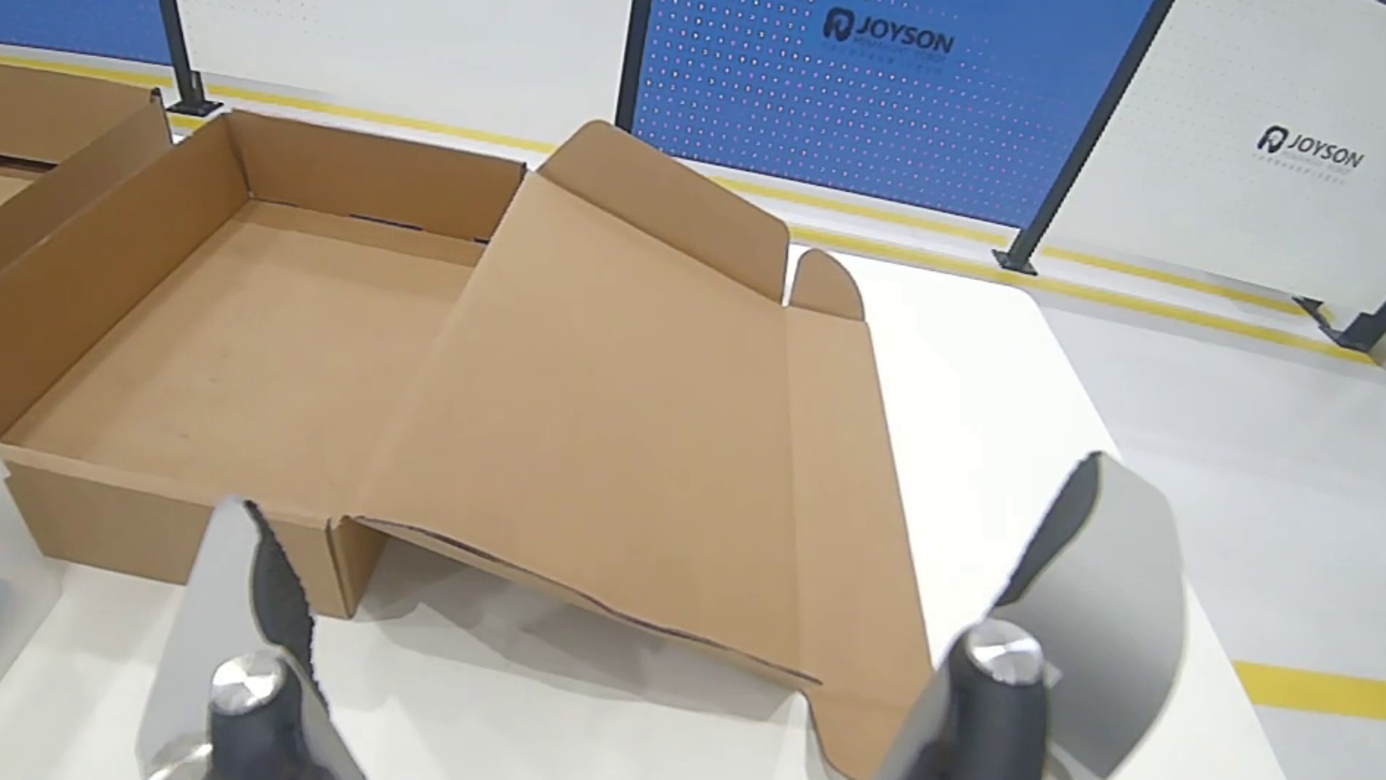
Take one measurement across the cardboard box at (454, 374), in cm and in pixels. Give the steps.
Actual span ~ 48.3 cm
Opposite edges: (27, 255), (899, 498)
Span in the image = sqrt((899 - 27)**2 + (498 - 255)**2) = 905 px
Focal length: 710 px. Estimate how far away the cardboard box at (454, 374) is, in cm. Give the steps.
Depth = focal length * actual span / span in the image = 710 * 48.3 / 905 = 37.9 cm
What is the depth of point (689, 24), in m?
2.127
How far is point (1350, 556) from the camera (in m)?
1.692
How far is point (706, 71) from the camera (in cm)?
222.4
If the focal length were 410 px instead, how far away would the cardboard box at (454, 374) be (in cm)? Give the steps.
Depth = focal length * actual span / span in the image = 410 * 48.3 / 905 = 21.9 cm
